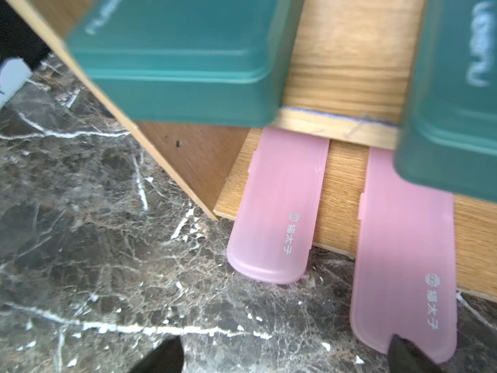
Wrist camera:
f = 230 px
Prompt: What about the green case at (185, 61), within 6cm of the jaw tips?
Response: No

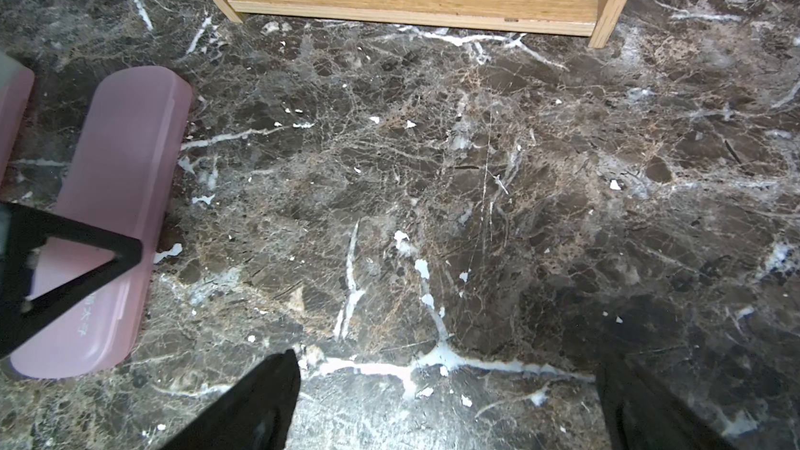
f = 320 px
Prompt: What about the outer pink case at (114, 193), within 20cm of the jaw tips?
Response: No

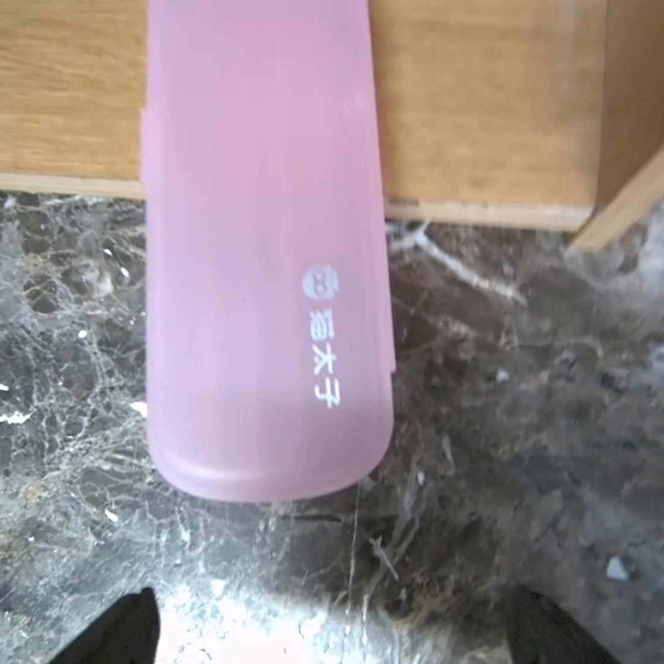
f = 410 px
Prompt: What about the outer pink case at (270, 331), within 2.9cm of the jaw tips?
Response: No

